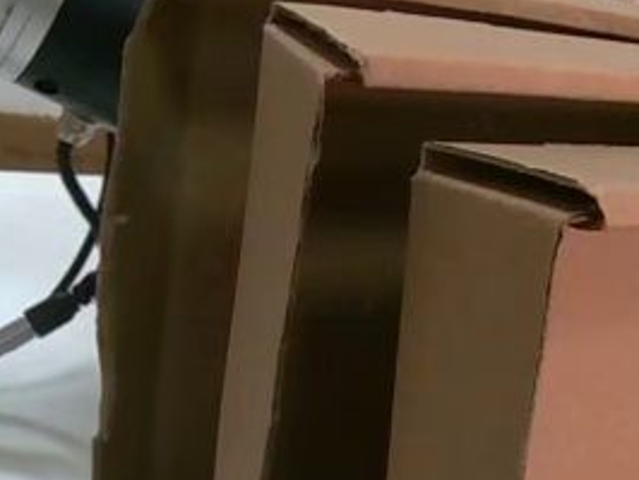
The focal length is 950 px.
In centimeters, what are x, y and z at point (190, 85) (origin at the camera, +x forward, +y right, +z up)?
(29.1, -3.8, 4.6)

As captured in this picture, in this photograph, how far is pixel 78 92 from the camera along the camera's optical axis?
14.35 inches

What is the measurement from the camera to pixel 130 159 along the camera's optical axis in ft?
0.955

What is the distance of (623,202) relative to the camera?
0.452 feet

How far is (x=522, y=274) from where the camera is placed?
0.147 m

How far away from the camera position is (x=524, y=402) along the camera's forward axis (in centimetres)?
14.9

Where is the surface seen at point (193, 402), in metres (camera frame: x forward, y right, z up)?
(0.332, -0.044, -0.058)

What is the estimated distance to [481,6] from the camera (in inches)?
10.83

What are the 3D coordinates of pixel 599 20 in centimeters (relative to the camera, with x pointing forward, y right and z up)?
(28.2, 8.4, 6.5)

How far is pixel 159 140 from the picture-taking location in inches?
11.59

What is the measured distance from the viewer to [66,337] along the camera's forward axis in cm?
52.7

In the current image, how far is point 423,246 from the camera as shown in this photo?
0.566 feet
